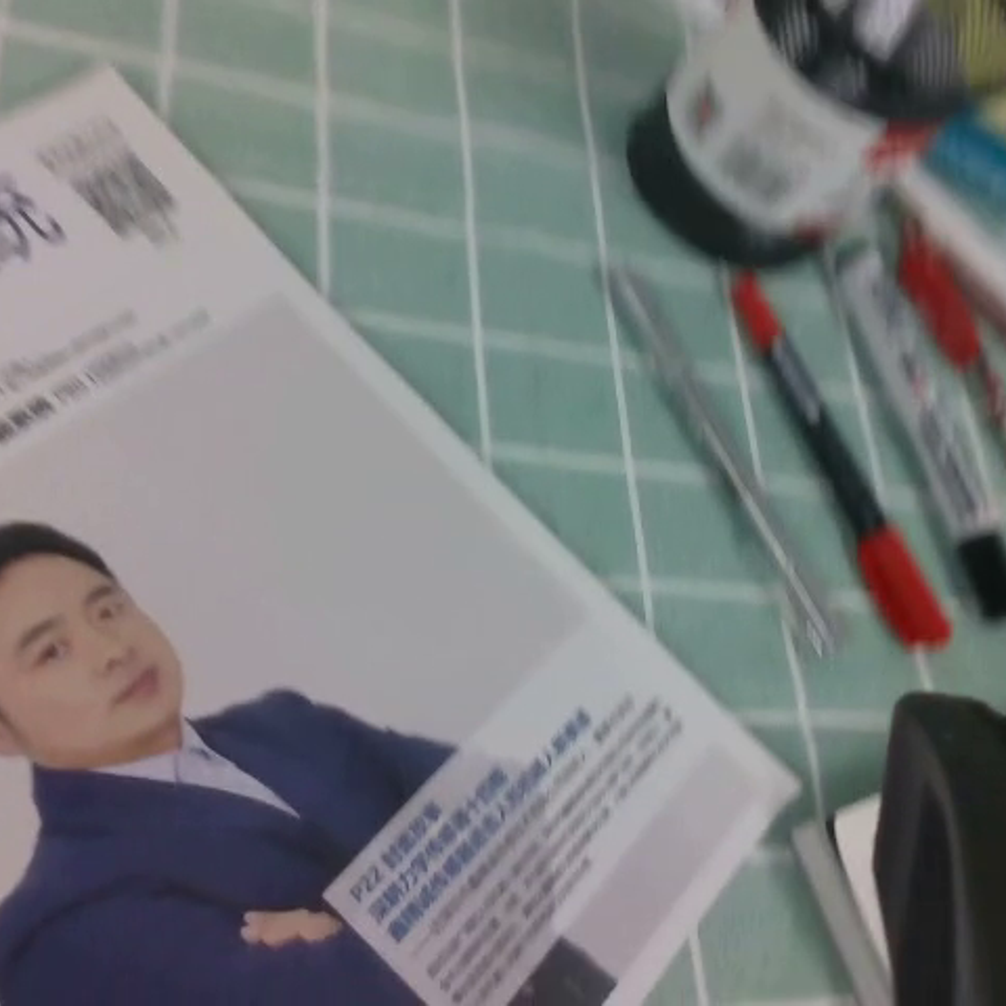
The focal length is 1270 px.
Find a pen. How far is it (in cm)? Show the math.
Location: (898, 585)
Endpoints: (733, 285), (929, 644)
Apparent span = √((929 - 733)² + (644 - 285)²) = 409 px
Real span ≈ 13.2 cm
Distance = focal length · real span / apparent span = 1270 · 13.2 / 409 = 41.0 cm
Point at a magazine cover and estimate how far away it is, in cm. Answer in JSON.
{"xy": [239, 707], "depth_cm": 30.4}
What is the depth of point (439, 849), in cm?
31.0
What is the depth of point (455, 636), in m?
0.33
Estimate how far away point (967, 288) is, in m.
0.47
